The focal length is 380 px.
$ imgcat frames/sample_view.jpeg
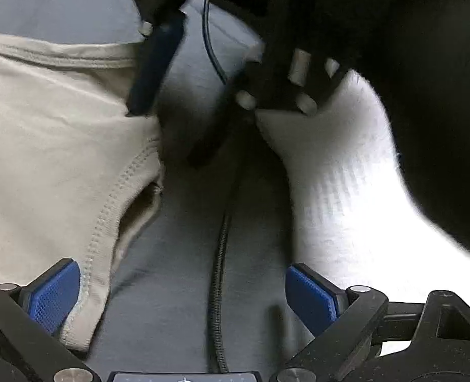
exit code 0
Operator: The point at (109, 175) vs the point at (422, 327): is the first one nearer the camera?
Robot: No
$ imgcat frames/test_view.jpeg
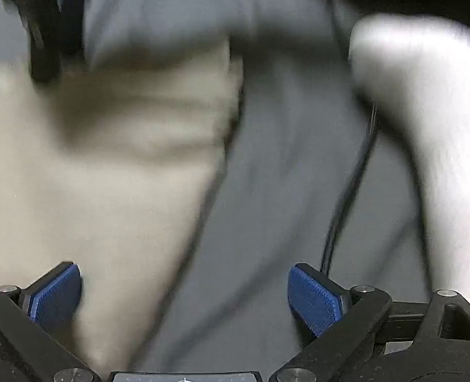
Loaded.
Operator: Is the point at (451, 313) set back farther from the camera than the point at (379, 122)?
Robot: No
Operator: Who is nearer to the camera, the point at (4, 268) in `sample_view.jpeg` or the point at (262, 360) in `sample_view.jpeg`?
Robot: point at (4, 268) in `sample_view.jpeg`
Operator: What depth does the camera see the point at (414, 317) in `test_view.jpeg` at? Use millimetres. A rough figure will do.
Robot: 89
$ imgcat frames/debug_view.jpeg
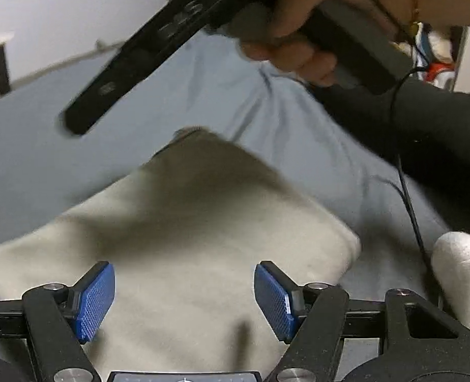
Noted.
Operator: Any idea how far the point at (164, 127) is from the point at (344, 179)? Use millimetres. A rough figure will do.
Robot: 216
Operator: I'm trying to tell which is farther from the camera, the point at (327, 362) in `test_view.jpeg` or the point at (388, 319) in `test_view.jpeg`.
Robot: point at (388, 319) in `test_view.jpeg`
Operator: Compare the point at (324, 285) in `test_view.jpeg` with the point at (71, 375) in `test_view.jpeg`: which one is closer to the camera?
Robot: point at (71, 375) in `test_view.jpeg`
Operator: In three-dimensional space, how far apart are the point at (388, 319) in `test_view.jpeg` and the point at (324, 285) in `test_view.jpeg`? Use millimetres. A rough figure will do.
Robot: 35
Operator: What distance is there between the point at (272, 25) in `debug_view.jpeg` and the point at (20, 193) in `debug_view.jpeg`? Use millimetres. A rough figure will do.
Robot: 260
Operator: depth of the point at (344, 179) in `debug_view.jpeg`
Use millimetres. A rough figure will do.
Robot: 401
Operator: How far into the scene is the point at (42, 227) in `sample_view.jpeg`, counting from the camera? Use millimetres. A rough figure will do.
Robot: 163
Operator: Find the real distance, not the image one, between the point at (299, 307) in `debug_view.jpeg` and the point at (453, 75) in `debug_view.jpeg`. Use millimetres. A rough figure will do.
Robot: 2075
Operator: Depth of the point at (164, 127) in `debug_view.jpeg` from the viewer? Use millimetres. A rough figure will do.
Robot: 444
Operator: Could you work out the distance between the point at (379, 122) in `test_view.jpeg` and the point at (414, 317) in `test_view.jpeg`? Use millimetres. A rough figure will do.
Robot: 179
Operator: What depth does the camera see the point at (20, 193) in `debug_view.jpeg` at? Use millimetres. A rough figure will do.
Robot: 305
